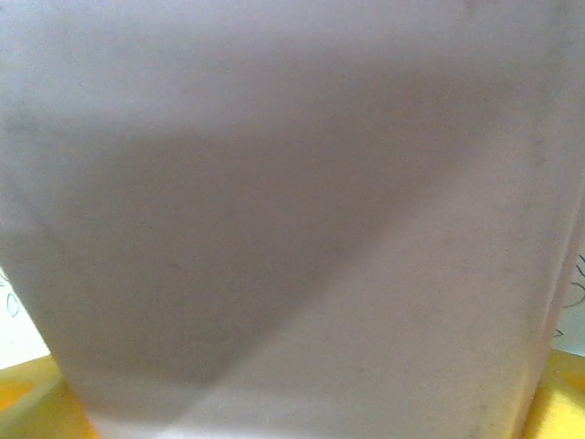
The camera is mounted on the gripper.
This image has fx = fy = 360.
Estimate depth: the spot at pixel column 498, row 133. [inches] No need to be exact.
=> 2 inches.
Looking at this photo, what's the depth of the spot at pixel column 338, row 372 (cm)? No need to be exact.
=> 6 centimetres.
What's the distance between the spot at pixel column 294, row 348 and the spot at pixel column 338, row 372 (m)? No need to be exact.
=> 0.01 metres.
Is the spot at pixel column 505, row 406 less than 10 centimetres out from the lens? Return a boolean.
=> True
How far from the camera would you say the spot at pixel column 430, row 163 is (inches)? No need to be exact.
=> 2 inches.
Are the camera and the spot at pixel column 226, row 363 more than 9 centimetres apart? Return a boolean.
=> False
